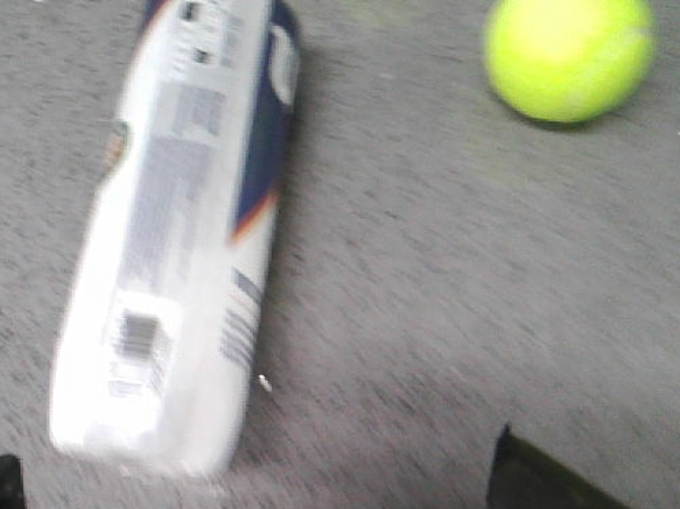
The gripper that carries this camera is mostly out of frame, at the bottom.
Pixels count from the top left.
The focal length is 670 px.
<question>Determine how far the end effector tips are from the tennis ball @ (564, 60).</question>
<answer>That's about 25.8 cm.</answer>
